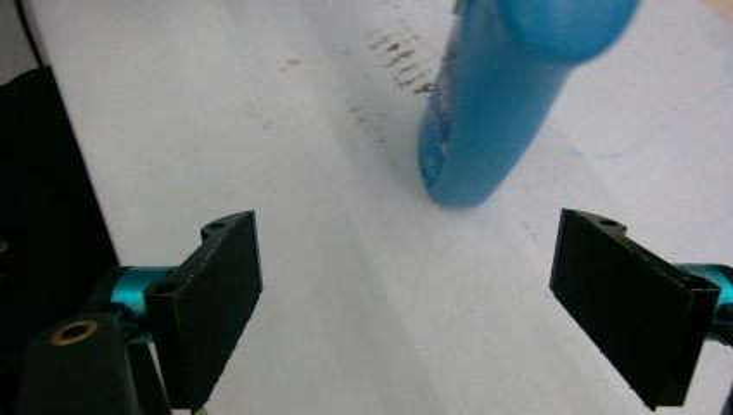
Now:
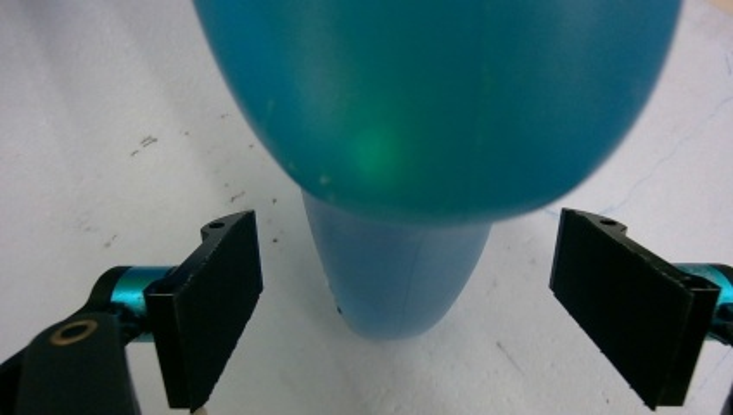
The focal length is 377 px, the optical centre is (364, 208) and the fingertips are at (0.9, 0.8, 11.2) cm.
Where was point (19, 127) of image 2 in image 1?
[203, 38]
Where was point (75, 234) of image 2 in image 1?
[243, 117]
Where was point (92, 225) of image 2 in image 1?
[256, 113]
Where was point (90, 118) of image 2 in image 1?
[252, 40]
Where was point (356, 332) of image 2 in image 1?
[434, 201]
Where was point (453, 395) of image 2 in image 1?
[491, 250]
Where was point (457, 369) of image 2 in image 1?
[496, 235]
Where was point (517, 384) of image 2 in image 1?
[535, 250]
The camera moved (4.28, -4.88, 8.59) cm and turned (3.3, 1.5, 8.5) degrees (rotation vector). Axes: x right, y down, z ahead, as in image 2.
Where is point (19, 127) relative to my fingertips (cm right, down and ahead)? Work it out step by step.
In image 1: (203, 38)
Lens distortion: small
Corrected for the turn = (203, 38) rotated by (-3.3, -1.5, -8.5) degrees = (173, 87)
Shift in x = 173 − 19 = 154 px
Pixels from centre = 173 − 364 = -191 px
Depth = (focal length × move right − pixels from centre × move ahead) / shift = (377 × 4.28 − (-191) × 8.59) / 154 = (1613.56 − (-1640.69)) / 154 = 3254.25 / 154 = 21.1 cm
Right of the camera ≈ -19.5 cm
Down from the camera ≈ -4.6 cm
Offset = (right, down, depth) − fingertips = (-19.5, -4.6, 21.1) − (0.9, 0.8, 11.2) = (-20.4, -5.4, 9.9) cm
Is that point where the fingertips would close? no
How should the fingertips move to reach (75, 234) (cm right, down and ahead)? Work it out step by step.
In image 1: (243, 117)
Lens distortion: small
Corrected for the turn = (243, 117) rotated by (-3.3, -1.5, -8.5) degrees = (223, 158)
Shift in x = 223 − 75 = 148 px
Pixels from centre = 223 − 364 = -141 px
Depth = (focal length × move right − pixels from centre × move ahead) / shift = (377 × 4.28 − (-141) × 8.59) / 148 = (1613.56 − (-1211.19)) / 148 = 2824.75 / 148 = 19.1 cm
Right of the camera ≈ -14.9 cm
Down from the camera ≈ 1.3 cm
Offset = (right, down, depth) − fingertips = (-14.9, 1.3, 19.1) − (0.9, 0.8, 11.2) = (-15.8, 0.5, 7.9) cm
Is that point where the fingertips would close? no
